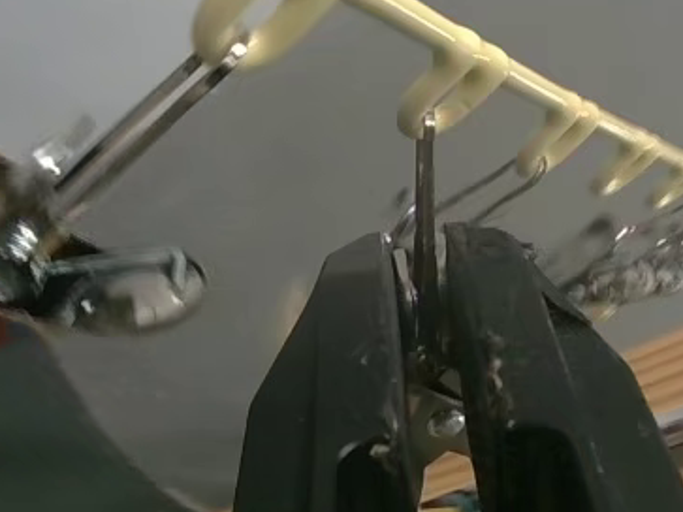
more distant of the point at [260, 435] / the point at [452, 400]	the point at [452, 400]
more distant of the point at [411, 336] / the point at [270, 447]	the point at [411, 336]
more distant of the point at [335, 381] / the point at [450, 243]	the point at [450, 243]
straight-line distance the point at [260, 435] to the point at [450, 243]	1.5 inches
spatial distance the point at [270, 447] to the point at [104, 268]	2.3 inches
